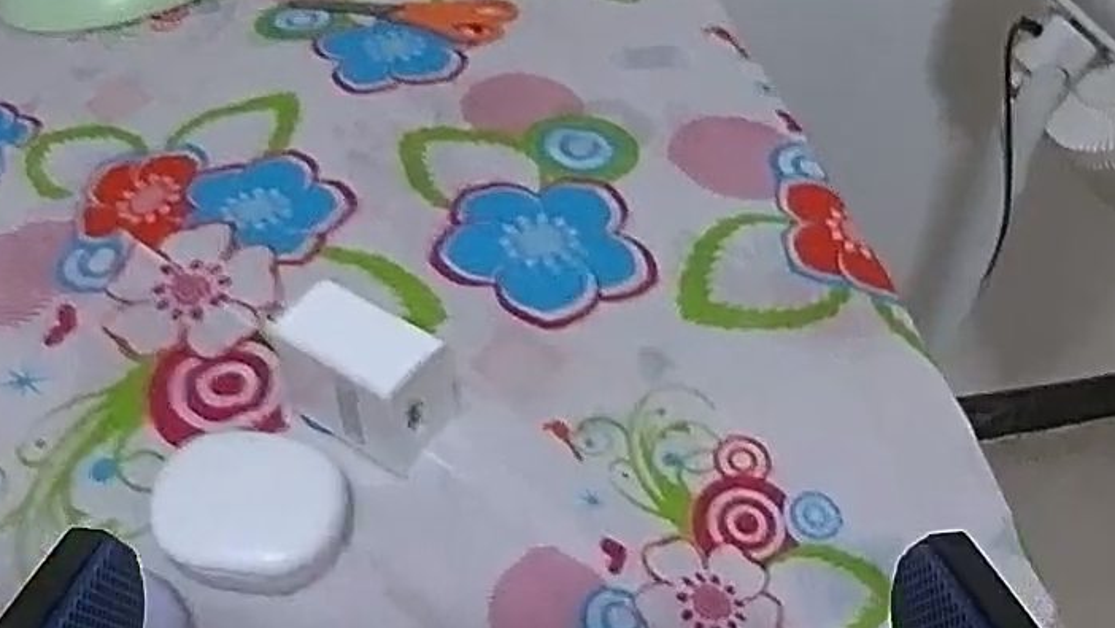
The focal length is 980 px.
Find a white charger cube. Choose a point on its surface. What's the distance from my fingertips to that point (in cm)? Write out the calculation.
Where the fingertips would meet: pixel (522, 540), depth: about 12.9 cm
White charger cube: pixel (367, 376), depth: about 25.9 cm
Forward = object depth - fingertip depth = 25.9 - 12.9 = 13.0 cm
Right of the fingertips: about -4.0 cm
Down from the fingertips: about -0.8 cm
Distance = sqrt(forward^2 + right^2 + down^2) = sqrt(13.0^2 + (-4.0)^2 + (-0.8)^2) = 13.6 cm
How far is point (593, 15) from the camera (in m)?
0.509
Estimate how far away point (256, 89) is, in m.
0.450
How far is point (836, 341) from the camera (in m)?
0.320
